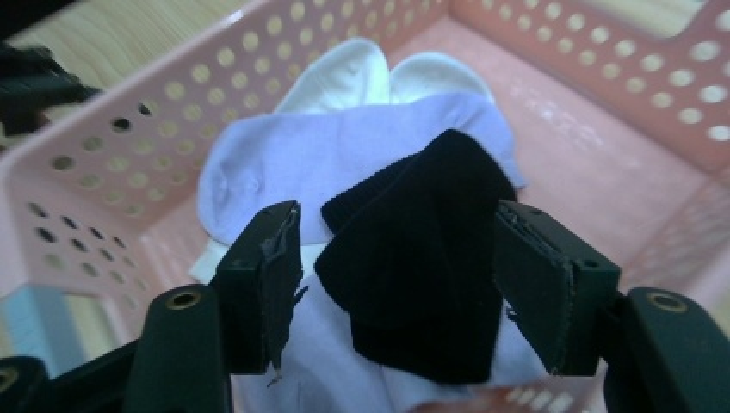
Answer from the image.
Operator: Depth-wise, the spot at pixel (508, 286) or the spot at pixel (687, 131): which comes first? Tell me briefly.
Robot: the spot at pixel (508, 286)
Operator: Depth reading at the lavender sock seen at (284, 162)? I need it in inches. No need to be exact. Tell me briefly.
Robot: Around 9in.
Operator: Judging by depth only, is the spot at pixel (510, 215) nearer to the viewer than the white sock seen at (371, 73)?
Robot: Yes.
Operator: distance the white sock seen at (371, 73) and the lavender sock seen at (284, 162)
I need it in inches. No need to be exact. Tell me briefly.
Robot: About 3in apart.
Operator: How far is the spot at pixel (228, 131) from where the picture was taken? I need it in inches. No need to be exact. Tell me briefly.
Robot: Estimated at 8in.
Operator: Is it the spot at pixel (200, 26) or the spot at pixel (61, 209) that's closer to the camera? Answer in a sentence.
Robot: The spot at pixel (61, 209) sits closer.
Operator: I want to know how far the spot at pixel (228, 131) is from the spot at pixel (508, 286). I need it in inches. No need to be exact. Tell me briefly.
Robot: Looks like 7in.
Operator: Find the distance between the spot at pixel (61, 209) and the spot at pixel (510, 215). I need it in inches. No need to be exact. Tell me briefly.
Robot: Around 8in, point to point.
